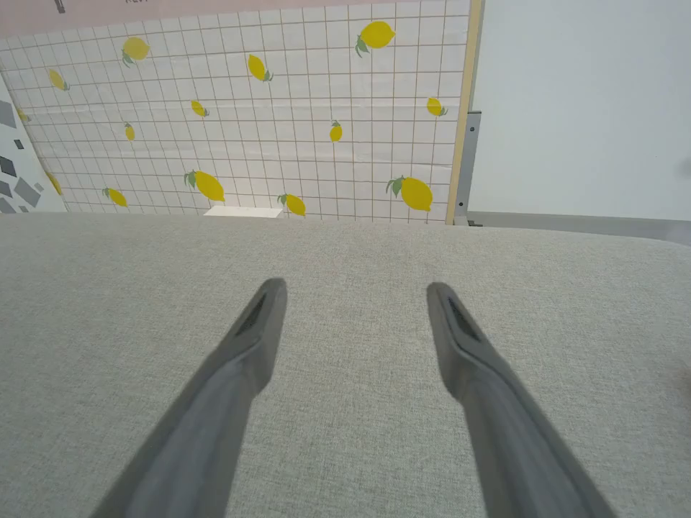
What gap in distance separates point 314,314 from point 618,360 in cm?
22.2

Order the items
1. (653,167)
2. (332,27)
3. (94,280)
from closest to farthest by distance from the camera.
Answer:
(94,280) → (332,27) → (653,167)

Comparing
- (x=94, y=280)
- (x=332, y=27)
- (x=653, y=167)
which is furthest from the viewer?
(x=653, y=167)

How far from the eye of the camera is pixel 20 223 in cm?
50.8

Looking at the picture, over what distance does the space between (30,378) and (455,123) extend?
83.6cm

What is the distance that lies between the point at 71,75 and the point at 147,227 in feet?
2.611

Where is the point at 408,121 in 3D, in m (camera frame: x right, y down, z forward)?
(0.148, -0.319, 0.827)

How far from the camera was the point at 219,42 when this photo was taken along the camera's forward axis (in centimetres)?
80.9

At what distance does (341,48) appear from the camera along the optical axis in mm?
772

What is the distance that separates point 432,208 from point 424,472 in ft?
2.628

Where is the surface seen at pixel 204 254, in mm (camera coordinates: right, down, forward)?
(-151, -5, 384)

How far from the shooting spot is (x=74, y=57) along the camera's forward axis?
0.891 meters

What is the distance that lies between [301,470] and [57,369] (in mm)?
199

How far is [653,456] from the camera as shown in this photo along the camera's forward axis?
0.626 ft

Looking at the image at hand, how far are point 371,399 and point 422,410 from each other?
3.2cm

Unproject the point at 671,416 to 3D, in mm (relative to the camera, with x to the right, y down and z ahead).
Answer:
(198, 96, 210)

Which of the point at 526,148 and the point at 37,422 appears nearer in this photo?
the point at 37,422

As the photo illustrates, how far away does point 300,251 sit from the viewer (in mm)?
384

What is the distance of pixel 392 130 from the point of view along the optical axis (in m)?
0.843

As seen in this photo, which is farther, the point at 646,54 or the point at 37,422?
the point at 646,54

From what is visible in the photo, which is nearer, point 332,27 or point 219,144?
point 332,27

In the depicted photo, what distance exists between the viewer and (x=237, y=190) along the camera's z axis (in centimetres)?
101.7

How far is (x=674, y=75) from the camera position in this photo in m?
0.810
